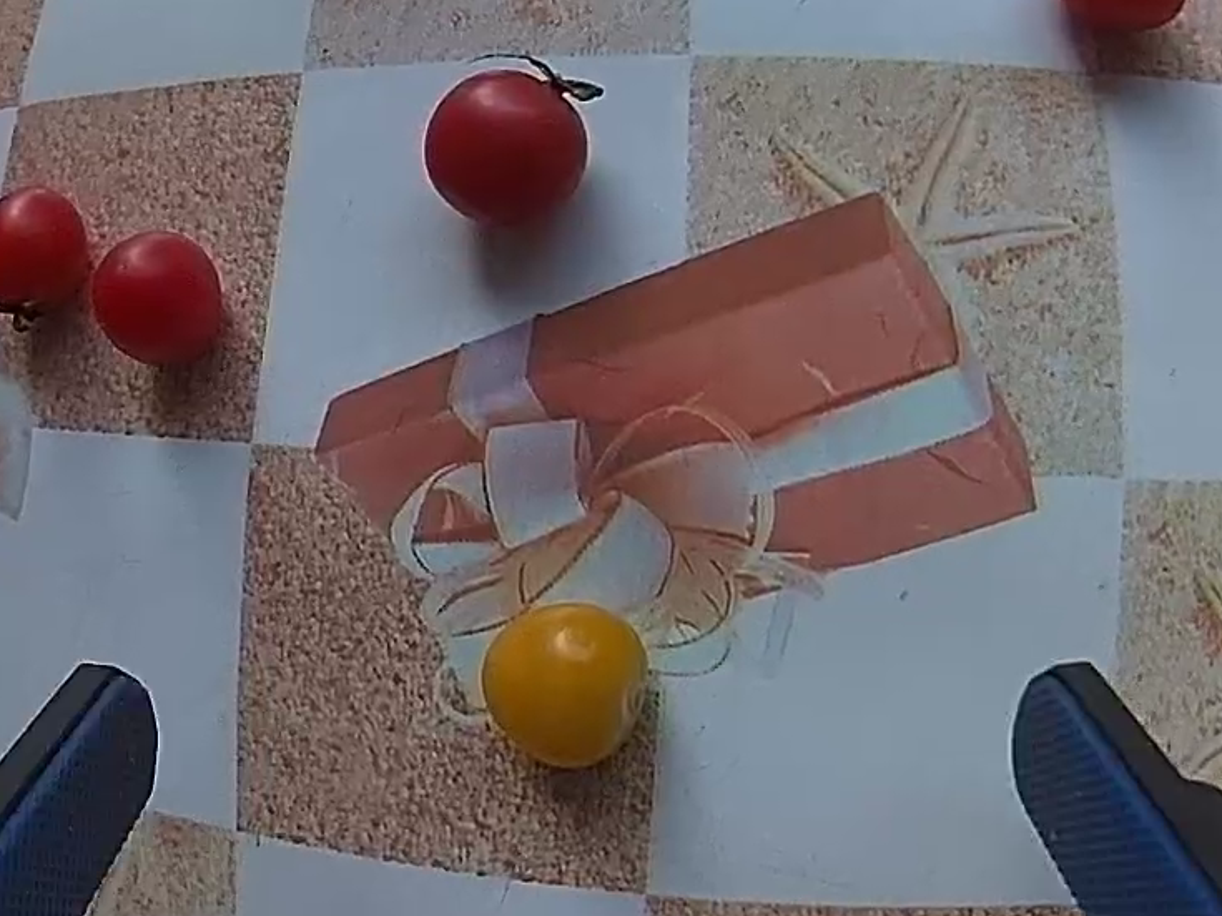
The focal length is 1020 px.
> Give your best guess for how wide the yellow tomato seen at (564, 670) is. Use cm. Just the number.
2.1
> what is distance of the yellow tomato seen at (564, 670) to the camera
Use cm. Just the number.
12.7
